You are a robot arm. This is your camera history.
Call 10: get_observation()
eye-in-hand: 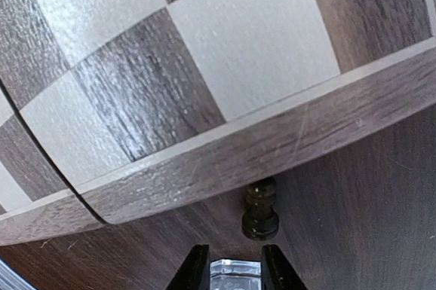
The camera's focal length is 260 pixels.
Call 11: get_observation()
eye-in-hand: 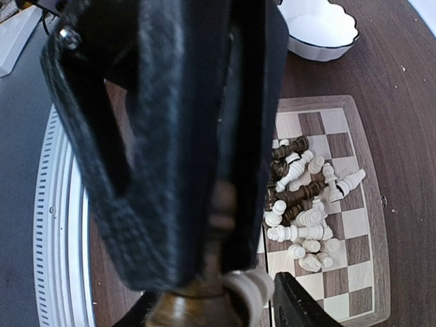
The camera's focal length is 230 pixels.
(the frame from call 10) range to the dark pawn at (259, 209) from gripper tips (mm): 22
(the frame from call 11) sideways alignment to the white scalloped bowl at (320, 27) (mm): 165 to the right
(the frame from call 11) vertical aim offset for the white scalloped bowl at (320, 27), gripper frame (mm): 166 up
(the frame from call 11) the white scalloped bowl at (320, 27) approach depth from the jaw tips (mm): 323
